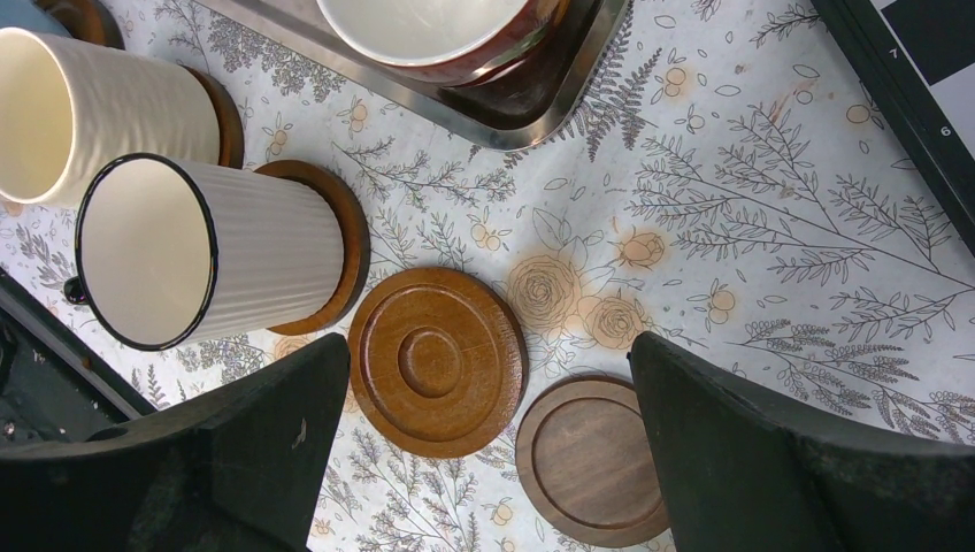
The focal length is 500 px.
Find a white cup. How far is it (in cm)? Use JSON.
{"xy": [196, 247], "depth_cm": 26.0}
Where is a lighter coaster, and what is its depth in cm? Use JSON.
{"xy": [438, 363], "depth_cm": 28.4}
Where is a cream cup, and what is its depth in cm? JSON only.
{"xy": [92, 116], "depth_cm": 25.0}
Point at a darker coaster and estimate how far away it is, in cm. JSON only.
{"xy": [589, 459], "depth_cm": 25.8}
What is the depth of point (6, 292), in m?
0.429
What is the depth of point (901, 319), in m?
0.212
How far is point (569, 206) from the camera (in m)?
0.258
